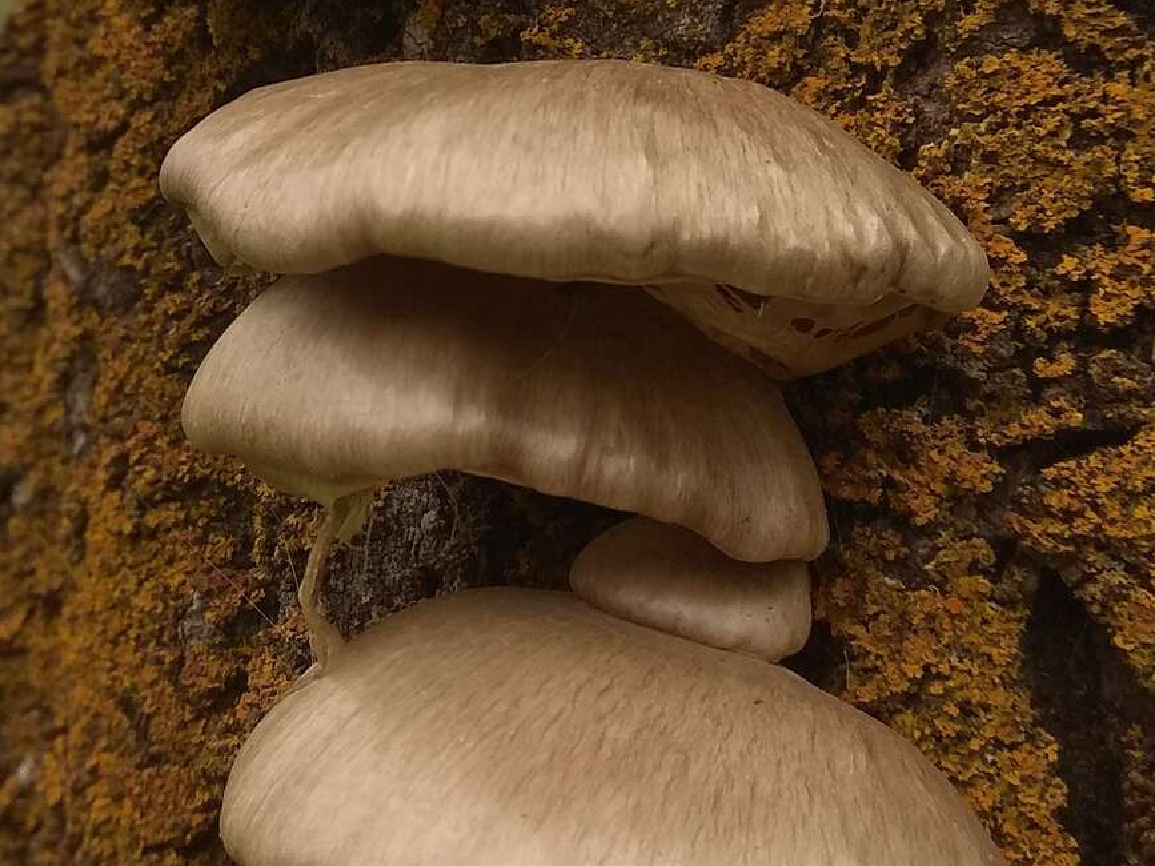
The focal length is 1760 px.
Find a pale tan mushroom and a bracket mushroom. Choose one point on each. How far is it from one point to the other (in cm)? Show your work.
Pale tan mushroom: pixel (589, 199), depth ≈ 21.8 cm
Bracket mushroom: pixel (614, 829), depth ≈ 21.6 cm
Offset across the image ≈ 7.7 cm
Depth offset = 21.8 - 21.6 = 0.2 cm
Total distance = sqrt(offset across the image^2 + depth offset^2) = sqrt(7.7^2 + 0.2^2) = 7.7 cm
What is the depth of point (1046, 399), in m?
0.27
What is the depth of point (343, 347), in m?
0.25
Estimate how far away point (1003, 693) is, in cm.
26.2
